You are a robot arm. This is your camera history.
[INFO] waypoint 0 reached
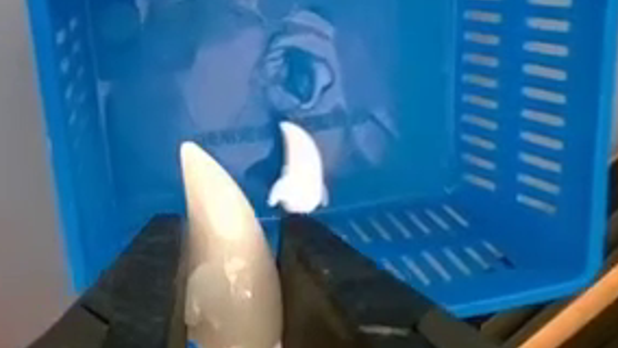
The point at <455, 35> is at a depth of 25.1 cm.
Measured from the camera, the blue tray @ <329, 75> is 24.0 cm away.
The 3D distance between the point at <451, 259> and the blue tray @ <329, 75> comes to 7.1 cm.
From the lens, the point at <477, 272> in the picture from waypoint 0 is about 23.2 cm away.
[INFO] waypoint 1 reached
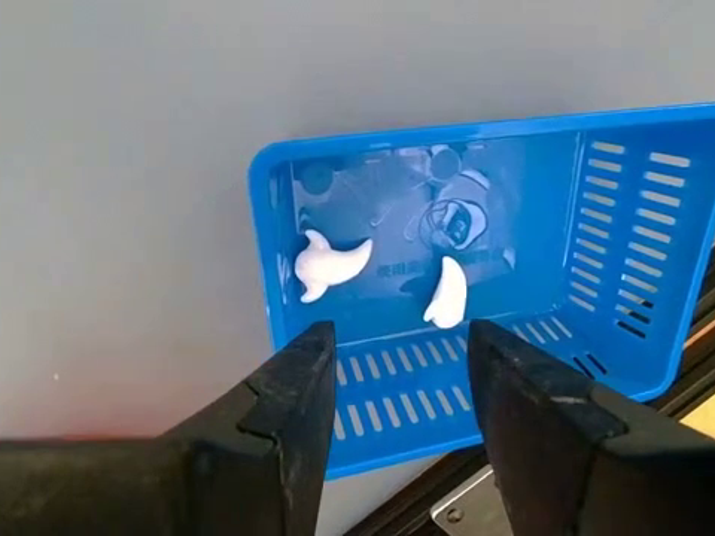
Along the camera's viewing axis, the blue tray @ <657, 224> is 17.9 cm out.
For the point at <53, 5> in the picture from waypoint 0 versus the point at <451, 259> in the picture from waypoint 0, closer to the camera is the point at <53, 5> in the picture from waypoint 0.
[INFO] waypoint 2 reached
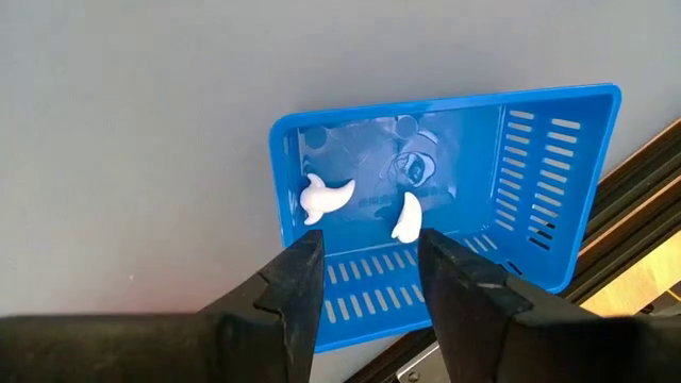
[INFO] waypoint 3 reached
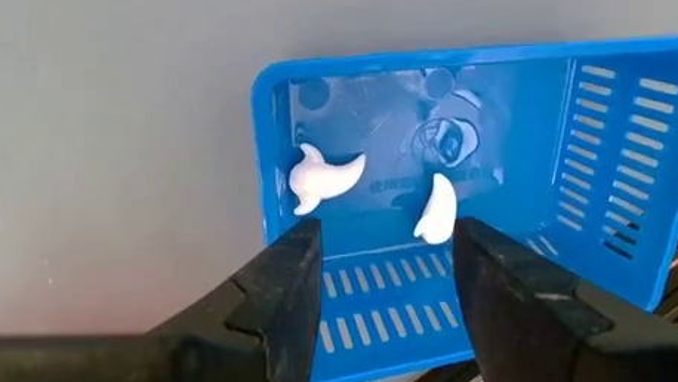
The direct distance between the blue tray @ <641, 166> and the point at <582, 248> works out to 4.9 cm.
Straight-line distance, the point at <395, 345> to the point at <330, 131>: 8.4 cm.
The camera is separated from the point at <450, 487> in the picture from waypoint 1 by 25.3 cm.
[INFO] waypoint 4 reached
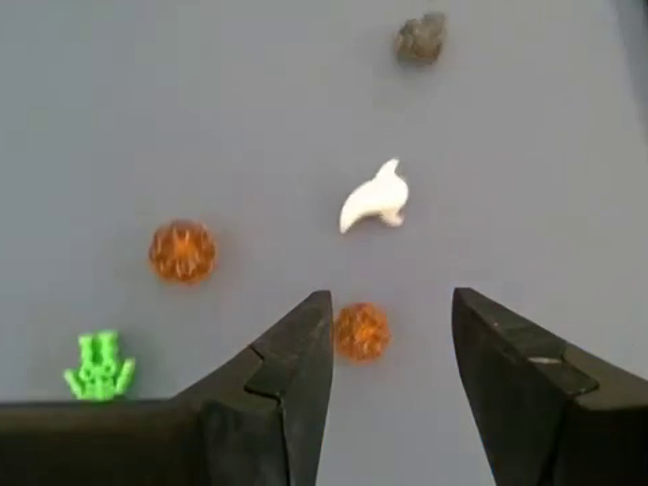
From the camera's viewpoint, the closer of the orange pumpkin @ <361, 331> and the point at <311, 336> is the point at <311, 336>.
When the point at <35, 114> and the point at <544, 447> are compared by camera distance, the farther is the point at <35, 114>.
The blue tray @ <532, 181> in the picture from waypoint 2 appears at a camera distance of 19.4 cm.
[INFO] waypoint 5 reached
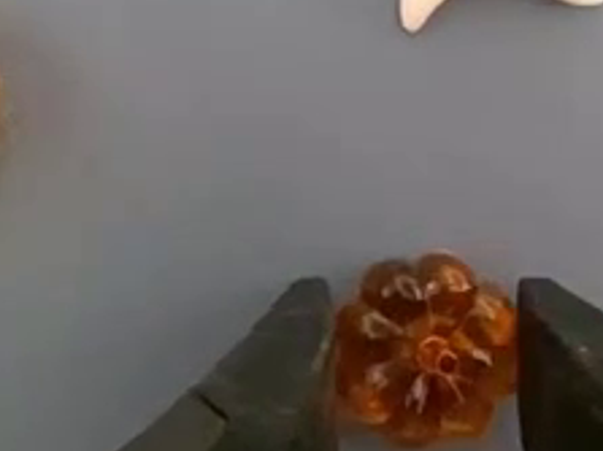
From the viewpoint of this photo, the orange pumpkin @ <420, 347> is 10.0 cm away.
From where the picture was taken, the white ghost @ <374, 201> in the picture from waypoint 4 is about 17.9 cm away.
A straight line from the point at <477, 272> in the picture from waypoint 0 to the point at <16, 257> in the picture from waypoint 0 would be 14.5 cm long.
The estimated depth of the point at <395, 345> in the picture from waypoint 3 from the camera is 18.0 cm.
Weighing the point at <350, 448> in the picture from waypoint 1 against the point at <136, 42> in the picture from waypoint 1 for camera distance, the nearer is the point at <136, 42> in the picture from waypoint 1.
